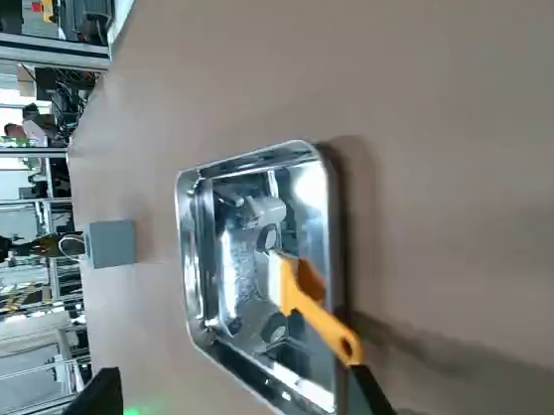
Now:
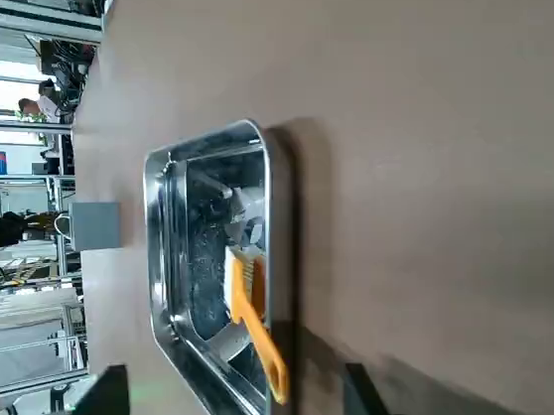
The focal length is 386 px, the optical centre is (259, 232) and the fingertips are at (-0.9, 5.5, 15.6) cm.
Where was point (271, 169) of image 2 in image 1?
[326, 179]
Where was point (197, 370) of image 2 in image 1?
[238, 365]
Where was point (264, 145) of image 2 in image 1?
[318, 158]
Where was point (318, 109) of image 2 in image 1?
[362, 128]
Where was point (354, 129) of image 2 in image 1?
[399, 144]
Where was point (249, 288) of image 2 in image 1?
[299, 283]
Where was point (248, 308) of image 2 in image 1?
[303, 298]
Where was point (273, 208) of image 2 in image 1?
[329, 212]
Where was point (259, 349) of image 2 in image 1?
[322, 330]
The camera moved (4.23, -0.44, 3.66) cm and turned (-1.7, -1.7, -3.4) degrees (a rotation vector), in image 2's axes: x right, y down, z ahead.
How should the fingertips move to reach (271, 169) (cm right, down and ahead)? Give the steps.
In image 1: (326, 179)
Lens distortion: small
With the camera's turn undone = (326, 179) rotated by (1.7, 1.7, 3.4) degrees = (342, 171)
Disparity in x = 342 - 271 = 71 px
Pixels from centre = 342 - 259 = 83 px
Depth = (focal length · move right - pixels from centre · move ahead) / disparity = (386 · 4.23 - 83 · 3.66) / 71 = (1632.78 - 303.78) / 71 = 1329 / 71 = 18.7 cm
Right of the camera = (x - centre x) · depth / focal length = (271 - 259) · 18.7 / 386 = 0.6 cm
Down from the camera = (y - centre y) · depth / focal length = (169 - 232) · 18.7 / 386 = -3.1 cm
Offset = (right, down, depth) - fingertips = (0.6, -3.1, 18.7) - (-0.9, 5.5, 15.6) = (1.5, -8.6, 3.1) cm
If I closed now, would that point be between the fingertips? no
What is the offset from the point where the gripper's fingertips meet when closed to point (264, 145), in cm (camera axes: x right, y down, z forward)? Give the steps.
In image 1: (318, 158)
Lens distortion: small
With the camera's turn undone = (318, 158) rotated by (1.7, 1.7, 3.4) degrees = (335, 150)
Disparity in x = 335 - 264 = 71 px
Pixels from centre = 335 - 259 = 76 px
Depth = (focal length · move right - pixels from centre · move ahead) / disparity = (386 · 4.23 - 76 · 3.66) / 71 = (1632.78 - 278.16) / 71 = 1354.62 / 71 = 19.1 cm
Right of the camera = (x - centre x) · depth / focal length = (264 - 259) · 19.1 / 386 = 0.2 cm
Down from the camera = (y - centre y) · depth / focal length = (145 - 232) · 19.1 / 386 = -4.3 cm
Offset = (right, down, depth) - fingertips = (0.2, -4.3, 19.1) - (-0.9, 5.5, 15.6) = (1.1, -9.8, 3.5) cm
If I closed now, would that point be between the fingertips? no
